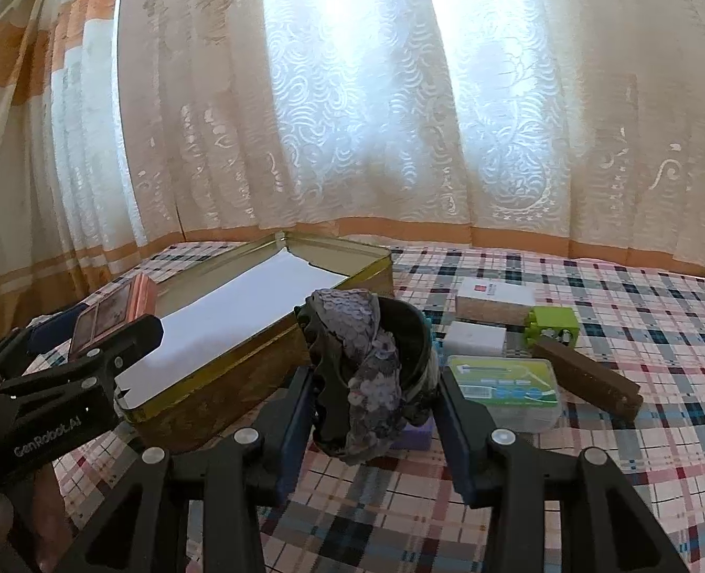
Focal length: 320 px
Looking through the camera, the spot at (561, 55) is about 10 inches away.
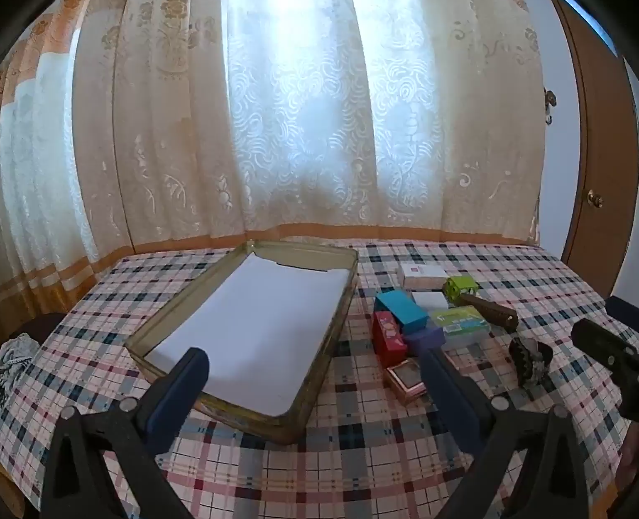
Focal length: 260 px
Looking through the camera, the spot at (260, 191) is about 19 inches away.
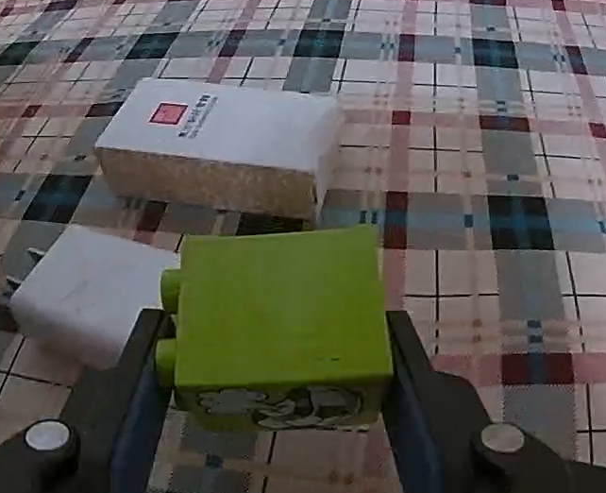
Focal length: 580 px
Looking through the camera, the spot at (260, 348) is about 4 inches away.
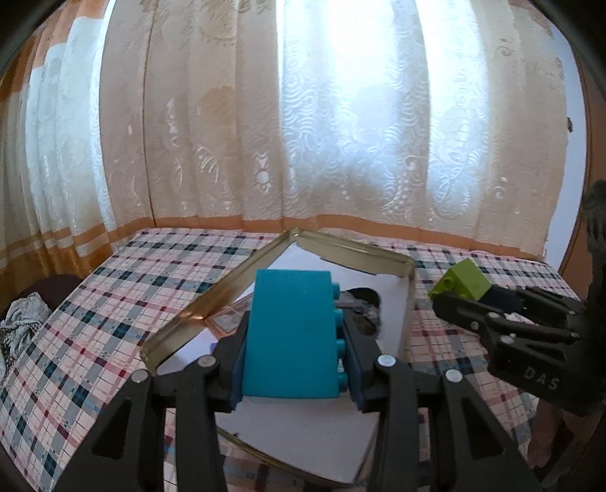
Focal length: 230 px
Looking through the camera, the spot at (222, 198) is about 17 inches away.
